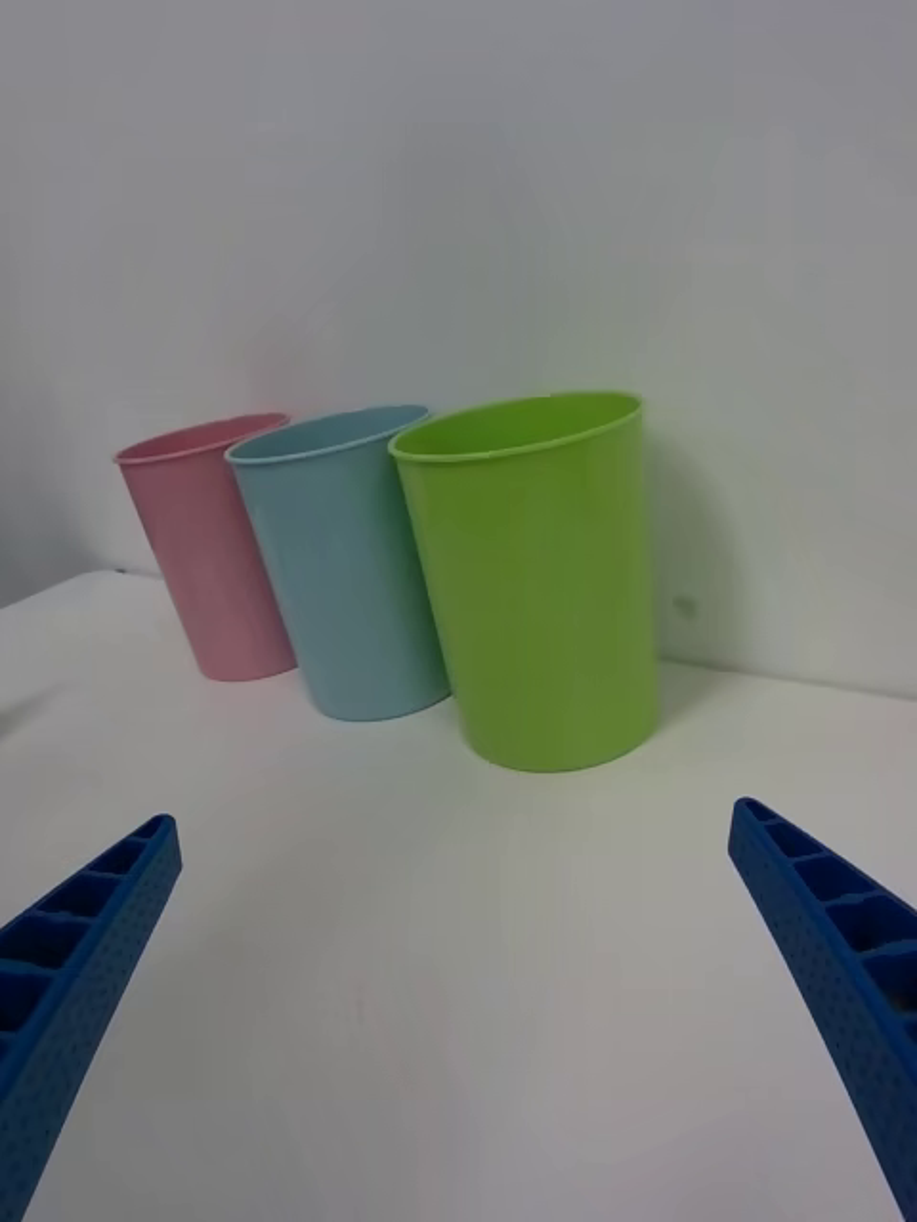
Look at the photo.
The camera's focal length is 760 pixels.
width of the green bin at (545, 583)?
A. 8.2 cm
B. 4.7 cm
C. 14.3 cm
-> C
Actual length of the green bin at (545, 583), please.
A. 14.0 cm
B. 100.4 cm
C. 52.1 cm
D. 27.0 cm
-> D
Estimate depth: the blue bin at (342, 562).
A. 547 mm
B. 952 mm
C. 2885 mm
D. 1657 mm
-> A
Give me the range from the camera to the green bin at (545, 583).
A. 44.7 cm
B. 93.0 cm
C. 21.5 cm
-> A
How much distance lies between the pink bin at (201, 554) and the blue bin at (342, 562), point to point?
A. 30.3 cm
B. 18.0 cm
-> B
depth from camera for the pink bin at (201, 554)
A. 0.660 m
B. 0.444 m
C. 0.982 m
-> A
